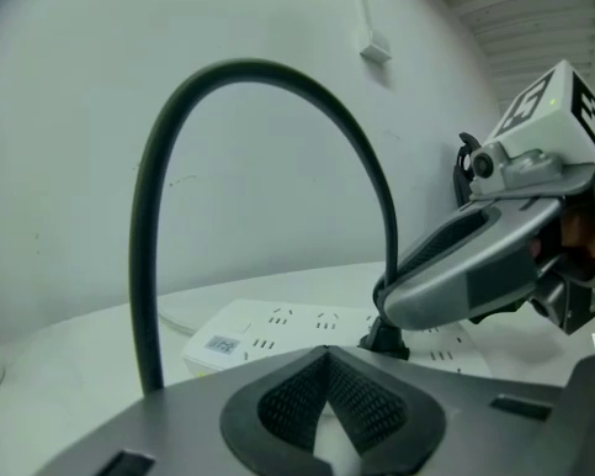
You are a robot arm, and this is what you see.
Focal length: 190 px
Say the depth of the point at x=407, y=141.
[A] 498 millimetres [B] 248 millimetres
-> A
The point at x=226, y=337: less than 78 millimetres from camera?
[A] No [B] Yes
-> A
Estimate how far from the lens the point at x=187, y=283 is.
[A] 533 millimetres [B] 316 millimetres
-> B
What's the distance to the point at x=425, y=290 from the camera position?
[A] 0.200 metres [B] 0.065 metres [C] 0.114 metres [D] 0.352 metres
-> B
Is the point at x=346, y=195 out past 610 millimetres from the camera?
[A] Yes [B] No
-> B
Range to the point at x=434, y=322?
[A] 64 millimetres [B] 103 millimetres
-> A
